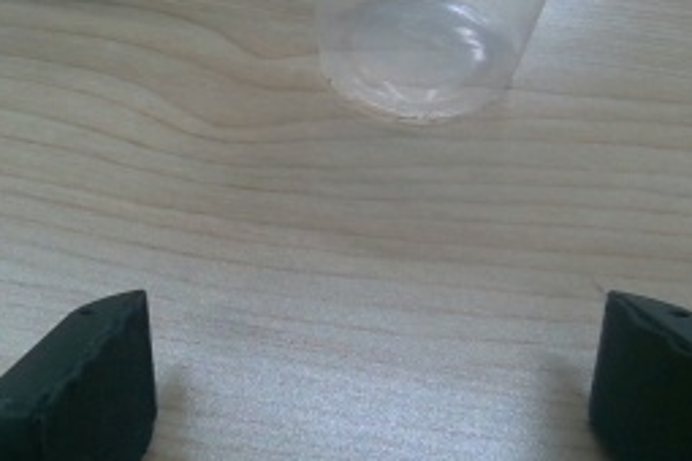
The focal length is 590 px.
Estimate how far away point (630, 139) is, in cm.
13.4
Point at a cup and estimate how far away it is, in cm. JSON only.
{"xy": [424, 28], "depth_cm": 14.5}
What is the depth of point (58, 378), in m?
0.066
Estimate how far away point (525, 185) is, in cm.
12.8
